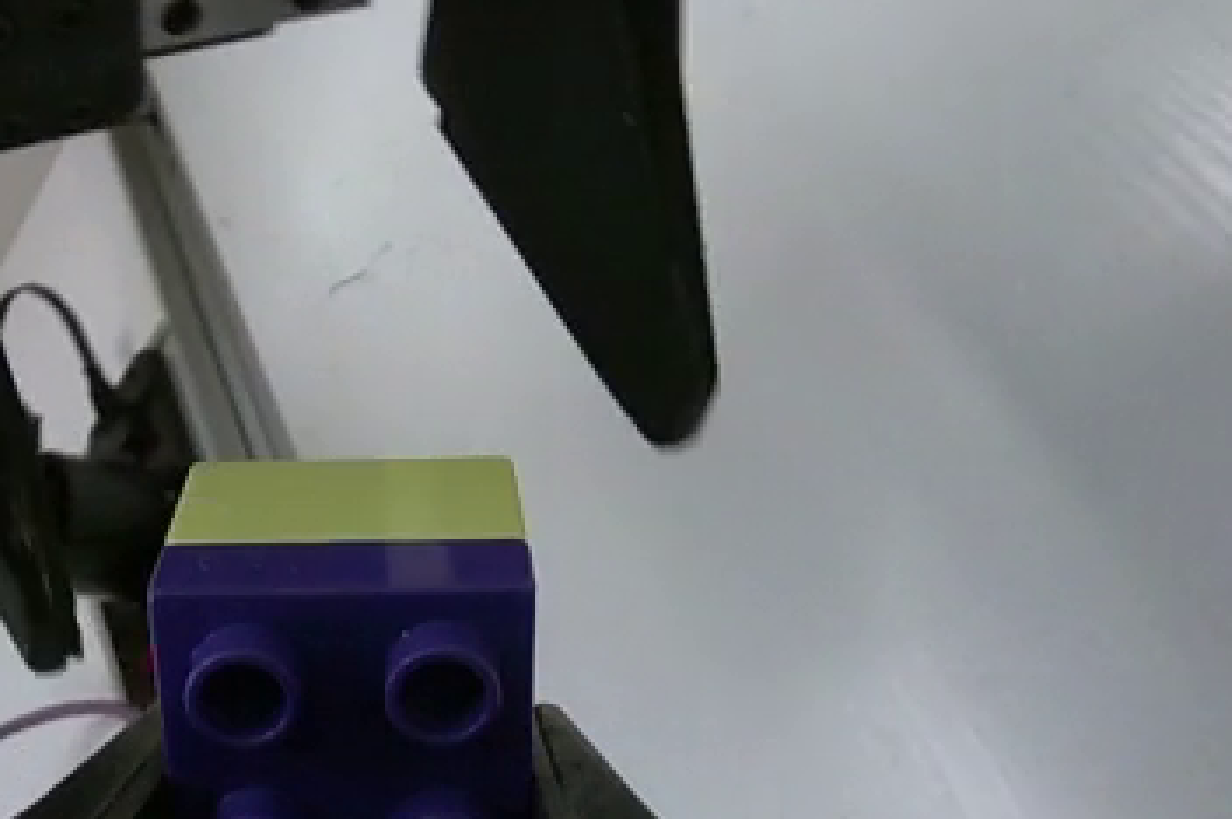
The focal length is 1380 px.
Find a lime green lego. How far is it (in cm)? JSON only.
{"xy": [232, 498], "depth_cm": 12.6}
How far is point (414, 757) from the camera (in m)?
0.117
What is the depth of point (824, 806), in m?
0.352
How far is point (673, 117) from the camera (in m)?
0.156
